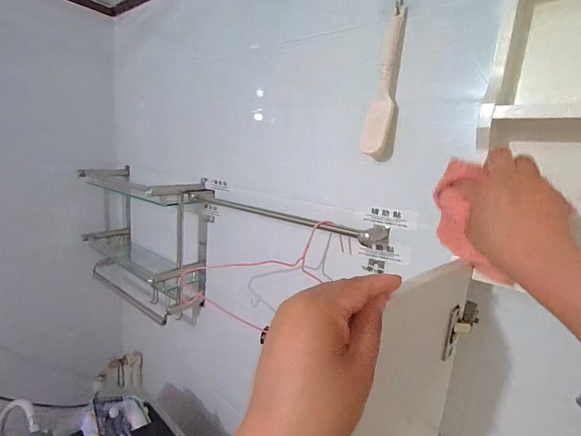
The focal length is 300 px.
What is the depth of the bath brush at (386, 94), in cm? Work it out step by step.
Edges: (398, 0), (374, 159)
True size across the line of sight: about 24.5 cm
Apparent size = sqrt((398 - 374)^2 + (159 - 0)^2) = 161 px
Depth = focal length * true size / apparent size = 300 * 24.5 / 161 = 45.7 cm
